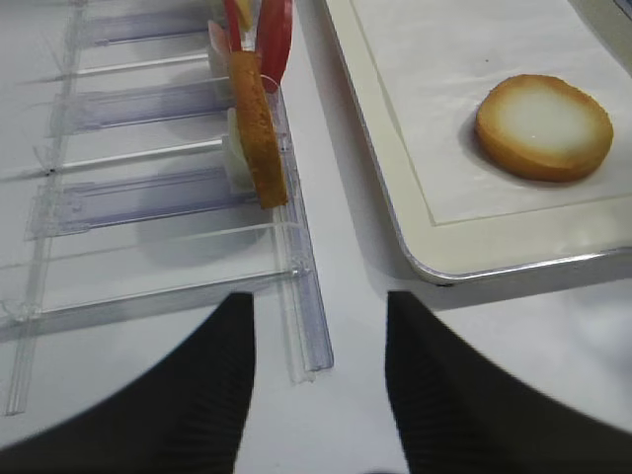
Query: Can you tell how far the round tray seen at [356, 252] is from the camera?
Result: I don't see the round tray anywhere in the frame.
Query: Locate a cream tray with one point.
Result: [400, 226]
